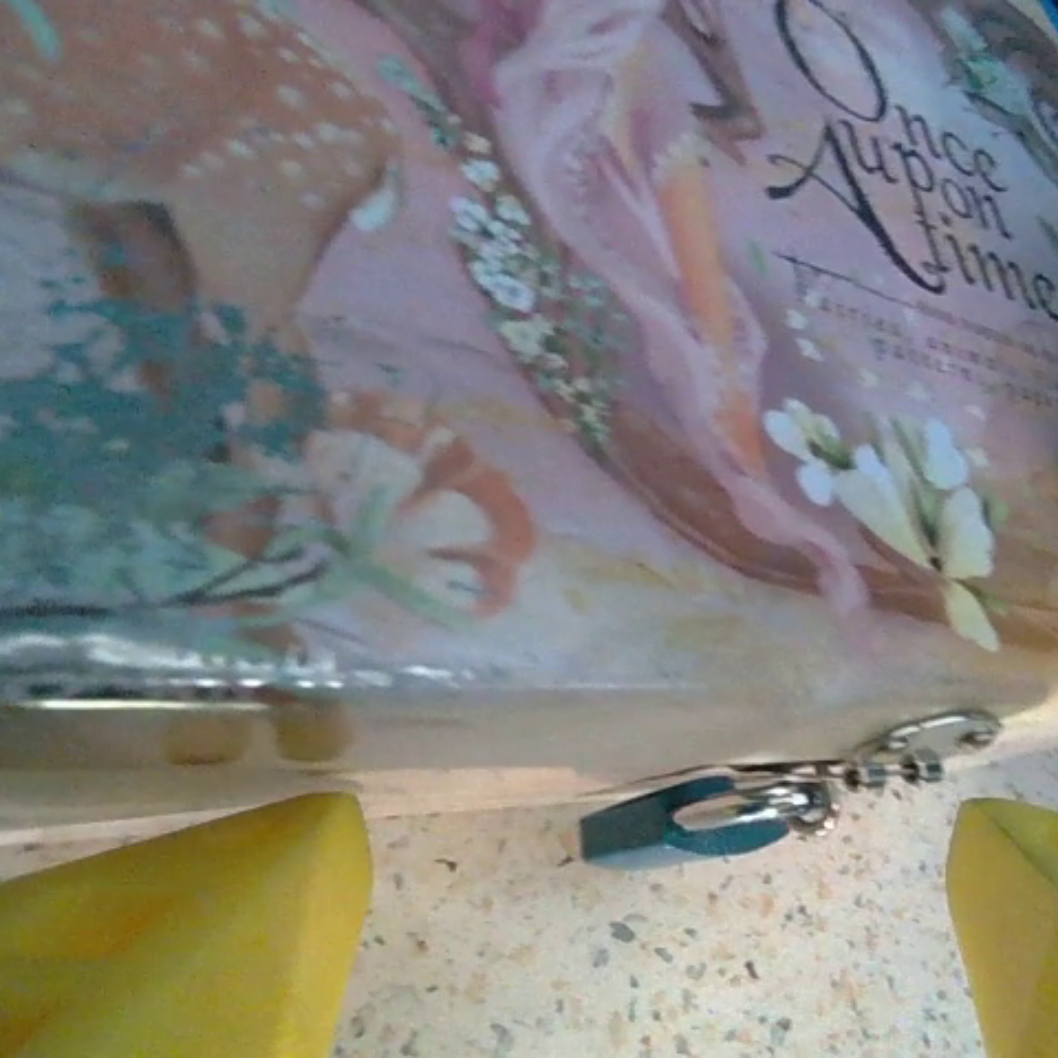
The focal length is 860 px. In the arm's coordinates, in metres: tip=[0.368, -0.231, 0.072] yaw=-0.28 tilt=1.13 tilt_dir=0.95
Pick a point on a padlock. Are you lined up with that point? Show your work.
Padlock: at (679, 821)
Going straight down, the gripper lands at: (444, 904)
Error right in the image ≈ 0.014 m
Error up in the image ≈ 0.007 m
Image right, in the arm's axes = (cos(yaw), sin(yaw)) = (cos(-0.28), sin(-0.28)) = (0.961, -0.276)
Image up, in the arm's axes = (-sin(yaw), cos(yaw)) = (0.276, 0.961)
Move = error right × image right + error up × image up = 0.014 × (0.961, -0.276) + 0.007 × (0.276, 0.961) = (0.015, 0.003) m
Goal = tip + move = (0.368, -0.231) + (0.015, 0.003) = (0.383, -0.228) m
Distance to move = √(0.015² + 0.003²) = 0.015 m
Lined up (within 0.02 m)? 0.015 < 0.02, so yes
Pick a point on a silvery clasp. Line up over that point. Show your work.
Silvery clasp: at (933, 735)
Going straight down, the gripper lands at: (444, 904)
Error right in the image ≈ 0.026 m
Error up in the image ≈ 0.012 m
Image right, in the arm's axes = (cos(yaw), sin(yaw)) = (cos(-0.28), sin(-0.28)) = (0.961, -0.276)
Image up, in the arm's axes = (-sin(yaw), cos(yaw)) = (0.276, 0.961)
Move = error right × image right + error up × image up = 0.026 × (0.961, -0.276) + 0.012 × (0.276, 0.961) = (0.028, 0.004) m
Goal = tip + move = (0.368, -0.231) + (0.028, 0.004) = (0.396, -0.227) m
Distance to move = √(0.028² + 0.004²) = 0.028 m
Lined up before moving (within 0.02 m)? 0.028 ≥ 0.02, so no
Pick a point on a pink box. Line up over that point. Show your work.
Pink box: at (602, 331)
Going straight down, the gripper lands at: (444, 904)
Error right in the image ≈ -0.026 m (as if seen from straight overhead; perspective puts the point's pixel right of the landing spot)
Error up in the image ≈ 0.038 m
Image right, in the arm's axes = (cos(yaw), sin(yaw)) = (cos(-0.28), sin(-0.28)) = (0.961, -0.276)
Image up, in the arm's axes = (-sin(yaw), cos(yaw)) = (0.276, 0.961)
Move = error right × image right + error up × image up = -0.026 × (0.961, -0.276) + 0.038 × (0.276, 0.961) = (-0.014, 0.044) m
Goal = tip + move = (0.368, -0.231) + (-0.014, 0.044) = (0.354, -0.187) m
Distance to move = √((-0.014)² + 0.044²) = 0.046 m
Lined up before moving (within 0.02 m)? 0.046 ≥ 0.02, so no
